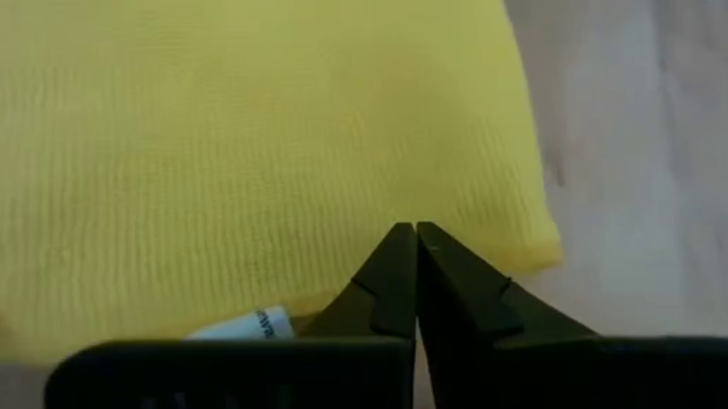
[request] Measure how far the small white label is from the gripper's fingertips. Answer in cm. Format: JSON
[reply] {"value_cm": 4.4}
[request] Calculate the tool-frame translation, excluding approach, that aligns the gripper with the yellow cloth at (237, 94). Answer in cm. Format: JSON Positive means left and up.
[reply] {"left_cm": 4.4, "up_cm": 3.2}
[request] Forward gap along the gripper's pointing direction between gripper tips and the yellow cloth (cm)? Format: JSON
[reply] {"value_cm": 2.4}
